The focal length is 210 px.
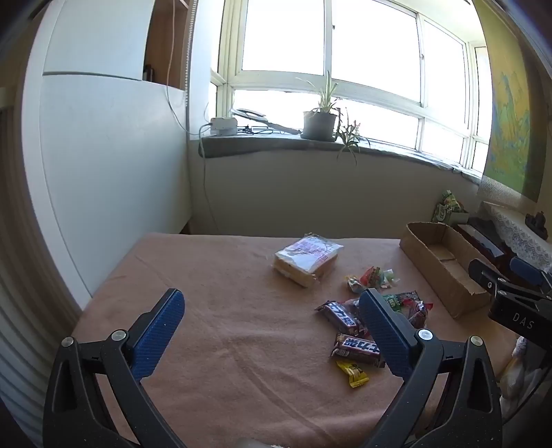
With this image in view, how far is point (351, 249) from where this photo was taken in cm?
45.0

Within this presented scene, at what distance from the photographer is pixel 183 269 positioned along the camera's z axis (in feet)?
1.22

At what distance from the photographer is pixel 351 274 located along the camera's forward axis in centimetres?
37.9

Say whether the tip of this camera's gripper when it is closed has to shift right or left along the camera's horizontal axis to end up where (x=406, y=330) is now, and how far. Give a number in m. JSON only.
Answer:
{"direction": "right", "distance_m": 0.055}

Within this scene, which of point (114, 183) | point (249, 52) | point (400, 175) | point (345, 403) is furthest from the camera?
point (249, 52)

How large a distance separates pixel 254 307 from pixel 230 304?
0.04 metres

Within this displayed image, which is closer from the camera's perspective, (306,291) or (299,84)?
(306,291)

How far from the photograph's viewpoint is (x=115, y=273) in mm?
333

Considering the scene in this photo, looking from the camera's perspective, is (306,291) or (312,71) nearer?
(306,291)

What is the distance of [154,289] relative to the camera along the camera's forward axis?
315 mm

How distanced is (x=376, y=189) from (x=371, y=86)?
1.09 m

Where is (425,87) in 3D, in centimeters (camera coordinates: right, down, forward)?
(133.0, -123.4, 116.8)

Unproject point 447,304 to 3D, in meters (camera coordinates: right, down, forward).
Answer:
(0.318, 0.137, 0.268)

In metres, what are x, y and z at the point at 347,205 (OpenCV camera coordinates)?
(0.317, -0.101, 0.858)

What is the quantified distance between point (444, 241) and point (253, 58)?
1578mm

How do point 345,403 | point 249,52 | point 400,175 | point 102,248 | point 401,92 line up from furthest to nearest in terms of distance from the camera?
point 401,92 → point 249,52 → point 400,175 → point 102,248 → point 345,403

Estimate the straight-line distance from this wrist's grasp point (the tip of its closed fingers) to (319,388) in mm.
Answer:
169

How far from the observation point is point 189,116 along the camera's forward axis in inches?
27.02

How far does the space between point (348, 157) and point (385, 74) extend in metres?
1.22

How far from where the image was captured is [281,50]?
1.13 metres

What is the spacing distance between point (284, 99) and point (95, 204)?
4.627ft

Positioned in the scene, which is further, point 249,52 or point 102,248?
point 249,52

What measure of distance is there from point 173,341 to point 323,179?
0.75 metres

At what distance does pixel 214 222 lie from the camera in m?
0.88

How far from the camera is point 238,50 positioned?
1093 mm

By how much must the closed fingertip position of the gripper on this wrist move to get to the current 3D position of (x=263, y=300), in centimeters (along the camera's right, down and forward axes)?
(-1.4, 7.6, 18.7)

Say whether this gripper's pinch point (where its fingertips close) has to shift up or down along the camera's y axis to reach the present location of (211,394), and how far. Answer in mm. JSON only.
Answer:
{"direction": "down", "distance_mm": 149}
